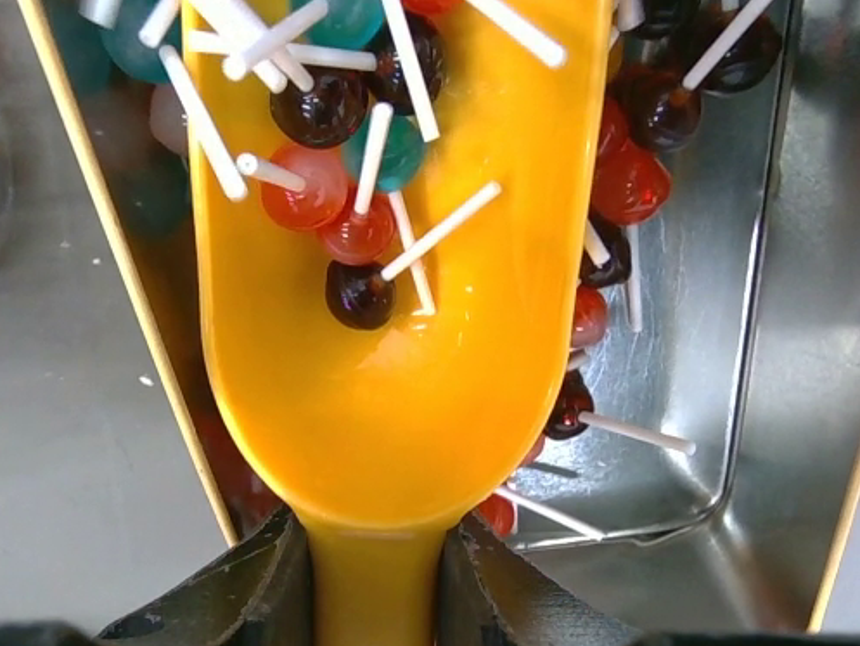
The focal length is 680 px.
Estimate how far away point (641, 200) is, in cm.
13.2
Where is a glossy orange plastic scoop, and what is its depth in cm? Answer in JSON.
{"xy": [386, 430], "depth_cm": 12.1}
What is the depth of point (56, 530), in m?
0.173
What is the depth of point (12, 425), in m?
0.154
